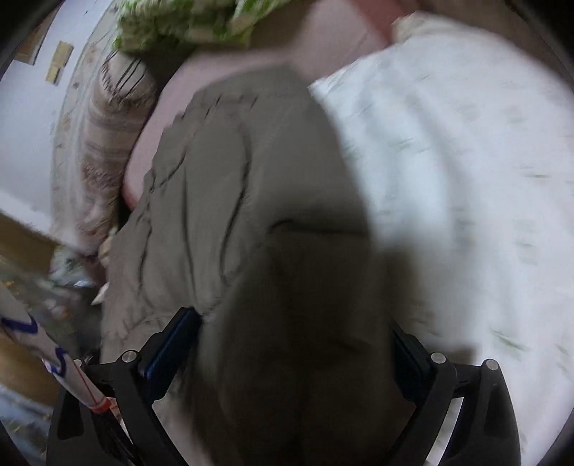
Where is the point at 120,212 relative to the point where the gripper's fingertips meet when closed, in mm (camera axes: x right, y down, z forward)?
(-558, -154, 462)

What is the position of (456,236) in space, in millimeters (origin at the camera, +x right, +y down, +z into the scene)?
(93, -5, 92)

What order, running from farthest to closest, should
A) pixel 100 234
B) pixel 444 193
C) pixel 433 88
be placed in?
pixel 100 234
pixel 433 88
pixel 444 193

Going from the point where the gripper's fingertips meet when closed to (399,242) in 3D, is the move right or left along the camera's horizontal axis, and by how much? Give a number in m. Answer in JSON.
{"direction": "right", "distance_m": 0.066}

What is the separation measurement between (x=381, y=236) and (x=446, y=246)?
0.04 meters

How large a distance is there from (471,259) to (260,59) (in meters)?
0.36

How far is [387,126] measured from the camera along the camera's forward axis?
0.475ft

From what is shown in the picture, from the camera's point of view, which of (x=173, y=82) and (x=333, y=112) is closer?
(x=333, y=112)

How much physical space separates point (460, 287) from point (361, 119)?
0.16 meters

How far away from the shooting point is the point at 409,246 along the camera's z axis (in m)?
0.11

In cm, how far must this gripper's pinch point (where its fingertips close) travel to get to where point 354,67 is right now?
30.1

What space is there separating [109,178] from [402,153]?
61.6 centimetres

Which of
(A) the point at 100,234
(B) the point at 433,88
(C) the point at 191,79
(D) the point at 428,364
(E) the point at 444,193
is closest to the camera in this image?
(D) the point at 428,364

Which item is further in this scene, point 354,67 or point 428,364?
point 354,67

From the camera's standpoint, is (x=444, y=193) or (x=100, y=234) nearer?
(x=444, y=193)

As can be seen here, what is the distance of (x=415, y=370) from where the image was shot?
0.07 meters

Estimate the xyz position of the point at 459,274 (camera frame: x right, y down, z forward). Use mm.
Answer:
(90, 14, 87)

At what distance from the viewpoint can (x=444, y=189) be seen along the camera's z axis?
103 mm

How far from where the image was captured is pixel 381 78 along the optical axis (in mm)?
170

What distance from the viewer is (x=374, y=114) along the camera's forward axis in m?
0.16

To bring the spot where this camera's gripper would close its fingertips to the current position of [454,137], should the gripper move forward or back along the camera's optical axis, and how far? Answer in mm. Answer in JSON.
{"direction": "back", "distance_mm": 24}

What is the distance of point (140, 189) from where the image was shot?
440 millimetres

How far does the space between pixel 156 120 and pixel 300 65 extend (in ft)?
1.00

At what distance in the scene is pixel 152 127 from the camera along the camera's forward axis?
35.2 centimetres

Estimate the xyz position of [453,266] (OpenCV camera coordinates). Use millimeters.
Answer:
(89, 10, 90)

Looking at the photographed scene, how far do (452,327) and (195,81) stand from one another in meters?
0.46

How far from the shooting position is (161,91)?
327 millimetres
